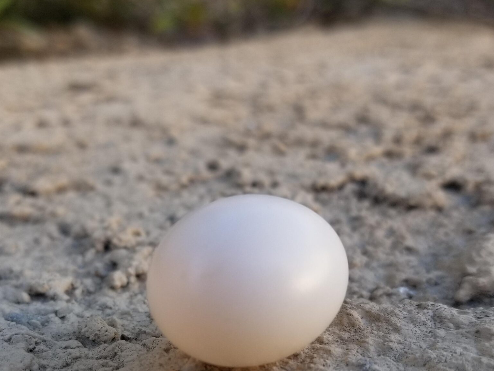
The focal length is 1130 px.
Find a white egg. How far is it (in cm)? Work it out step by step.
Location: (247, 280)
Endpoints: (150, 303), (346, 256)
Size in the image = √((346 − 150)² + (303 − 256)²) = 202 px
Actual size ≈ 1.6 cm
Distance = focal length × actual size / size in the image = 1130 × 1.6 / 202 = 9.0 cm
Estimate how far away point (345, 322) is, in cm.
10.0
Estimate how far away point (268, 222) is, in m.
0.090
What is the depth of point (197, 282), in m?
0.089
